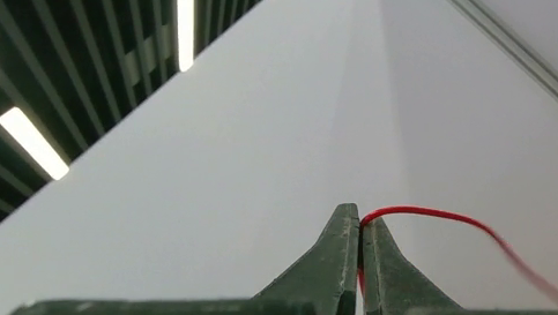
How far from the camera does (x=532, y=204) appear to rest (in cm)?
80.6

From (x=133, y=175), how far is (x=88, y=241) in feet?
0.330

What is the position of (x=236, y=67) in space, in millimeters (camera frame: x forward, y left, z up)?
(791, 62, 138)

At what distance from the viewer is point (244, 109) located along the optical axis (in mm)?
773

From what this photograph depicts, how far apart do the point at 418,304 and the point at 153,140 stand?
689mm

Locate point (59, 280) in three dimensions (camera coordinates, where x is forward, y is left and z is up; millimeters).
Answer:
(666, 266, -153)

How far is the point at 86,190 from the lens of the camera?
27.72 inches

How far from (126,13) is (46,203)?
7.528 feet

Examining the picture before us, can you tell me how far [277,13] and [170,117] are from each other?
24.8 centimetres

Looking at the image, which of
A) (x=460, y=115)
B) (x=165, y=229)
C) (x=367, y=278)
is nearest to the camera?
(x=367, y=278)

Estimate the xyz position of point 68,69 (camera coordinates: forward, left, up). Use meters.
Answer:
(2.751, 1.051, 0.447)

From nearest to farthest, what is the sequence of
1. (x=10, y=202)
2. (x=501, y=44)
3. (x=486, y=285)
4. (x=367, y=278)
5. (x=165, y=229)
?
1. (x=367, y=278)
2. (x=165, y=229)
3. (x=486, y=285)
4. (x=501, y=44)
5. (x=10, y=202)

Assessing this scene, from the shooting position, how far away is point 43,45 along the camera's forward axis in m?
2.457

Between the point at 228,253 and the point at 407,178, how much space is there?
300mm

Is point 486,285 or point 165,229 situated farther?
point 486,285

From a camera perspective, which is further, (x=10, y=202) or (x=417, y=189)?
(x=10, y=202)

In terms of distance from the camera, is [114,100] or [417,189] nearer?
[417,189]

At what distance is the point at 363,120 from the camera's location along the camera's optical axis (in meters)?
0.799

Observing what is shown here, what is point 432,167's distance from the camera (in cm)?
79.5

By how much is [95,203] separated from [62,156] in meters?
2.929

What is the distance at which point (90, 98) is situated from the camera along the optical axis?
314.4 centimetres

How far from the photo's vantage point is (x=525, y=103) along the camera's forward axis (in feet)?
2.839

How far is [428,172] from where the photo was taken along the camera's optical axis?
2.597 feet
